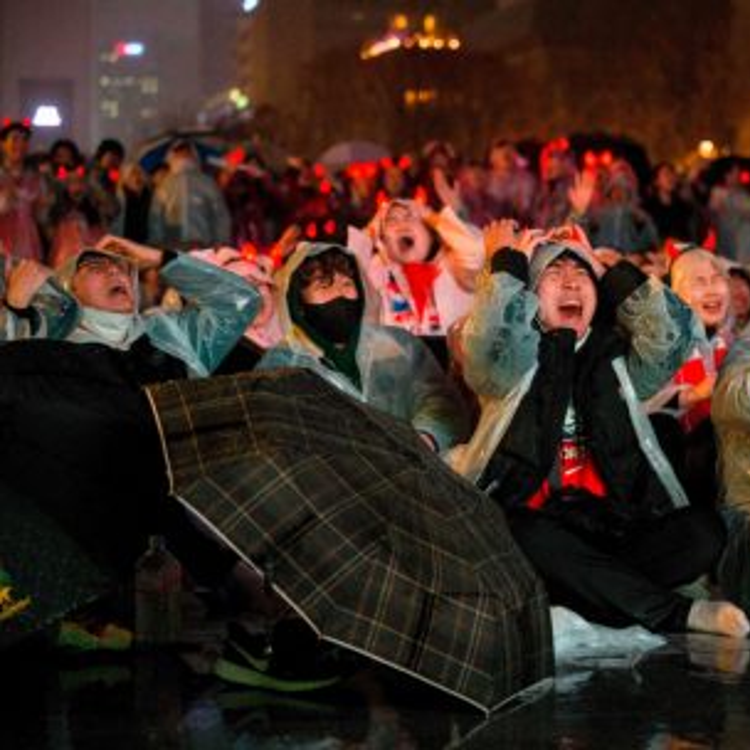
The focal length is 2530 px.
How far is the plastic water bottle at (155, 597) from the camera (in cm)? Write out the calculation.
Edge pixels: (158, 538), (158, 644)
Real size ≈ 32.3 cm
Size in pixels = 644 - 538 = 106 px
Distance = focal length · real size / size in pixels = 2530 · 32.3 / 106 = 770.9 cm
